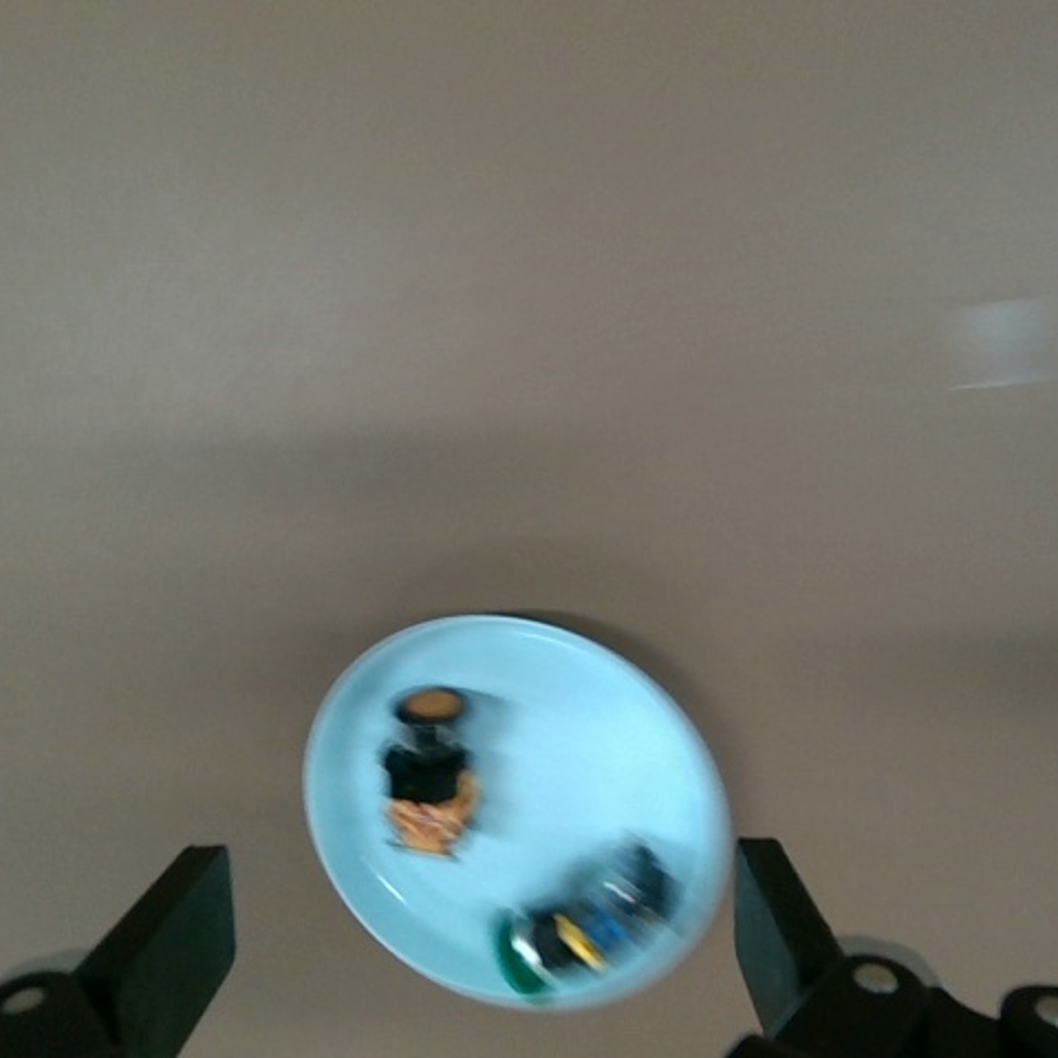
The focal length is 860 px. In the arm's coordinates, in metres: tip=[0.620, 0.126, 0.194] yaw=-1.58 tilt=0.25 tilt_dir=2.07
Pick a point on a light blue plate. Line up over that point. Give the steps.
Light blue plate: at (587, 759)
Where the gripper would land: (624, 589)
Gap right in the picture ≈ -0.015 m
Gap up in the picture ≈ -0.076 m
Picture right, in the arm's axes = (cos(yaw), sin(yaw)) = (cos(-1.58), sin(-1.58)) = (-0.009, -1.000)
Picture up, in the arm's axes = (-sin(yaw), cos(yaw)) = (1.000, -0.009)
Move = gap right × picture right + gap up × picture up = -0.015 × (-0.009, -1.000) + (-0.076) × (1.000, -0.009) = (-0.076, 0.016) m
Goal = tip + move = (0.620, 0.126) + (-0.076, 0.016) = (0.544, 0.142) m
Distance to move = √((-0.076)² + 0.016²) = 0.078 m
Lined up before moving (within 0.02 m)? 0.078 ≥ 0.02, so no
